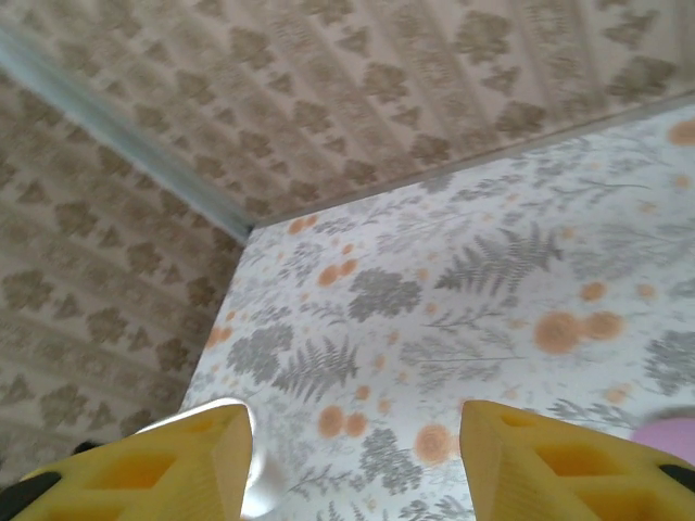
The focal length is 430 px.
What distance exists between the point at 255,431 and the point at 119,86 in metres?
0.612

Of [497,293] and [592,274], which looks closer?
[592,274]

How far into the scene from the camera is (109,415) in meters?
0.730

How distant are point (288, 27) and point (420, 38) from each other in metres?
0.175

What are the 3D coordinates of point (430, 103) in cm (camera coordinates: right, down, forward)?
(11.4, -22.4, 60.4)

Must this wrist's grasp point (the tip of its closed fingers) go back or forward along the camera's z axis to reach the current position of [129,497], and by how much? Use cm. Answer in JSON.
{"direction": "back", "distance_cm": 3.5}

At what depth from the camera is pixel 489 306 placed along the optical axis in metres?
0.492

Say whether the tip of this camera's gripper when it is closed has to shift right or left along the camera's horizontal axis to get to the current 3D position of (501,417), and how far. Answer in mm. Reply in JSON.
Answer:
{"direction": "right", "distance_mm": 28}

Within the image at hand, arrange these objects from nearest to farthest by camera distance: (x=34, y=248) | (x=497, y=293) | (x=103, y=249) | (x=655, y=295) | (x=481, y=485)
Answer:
(x=481, y=485), (x=655, y=295), (x=497, y=293), (x=34, y=248), (x=103, y=249)

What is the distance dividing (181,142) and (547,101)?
0.636m

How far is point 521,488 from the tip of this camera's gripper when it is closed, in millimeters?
39

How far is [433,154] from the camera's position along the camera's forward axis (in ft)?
2.247

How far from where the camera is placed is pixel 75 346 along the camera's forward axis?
705 millimetres

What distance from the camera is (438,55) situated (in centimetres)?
53.9

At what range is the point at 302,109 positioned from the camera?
0.669 m

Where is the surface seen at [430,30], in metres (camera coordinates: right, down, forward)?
(0.097, -0.280, 0.514)

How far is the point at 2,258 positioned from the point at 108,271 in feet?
0.502

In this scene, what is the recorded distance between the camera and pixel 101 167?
30.57 inches

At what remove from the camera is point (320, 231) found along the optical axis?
779mm

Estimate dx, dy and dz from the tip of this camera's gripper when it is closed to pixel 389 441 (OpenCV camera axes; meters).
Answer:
(0.042, 0.169, 0.384)

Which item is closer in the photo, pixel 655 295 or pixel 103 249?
pixel 655 295

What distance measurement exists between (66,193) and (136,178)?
0.130 metres

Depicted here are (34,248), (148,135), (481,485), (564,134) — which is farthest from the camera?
(148,135)

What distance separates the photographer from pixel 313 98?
2.116 ft

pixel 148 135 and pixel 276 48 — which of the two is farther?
pixel 148 135

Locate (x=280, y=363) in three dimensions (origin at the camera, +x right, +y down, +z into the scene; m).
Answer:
(-0.108, 0.159, 0.656)
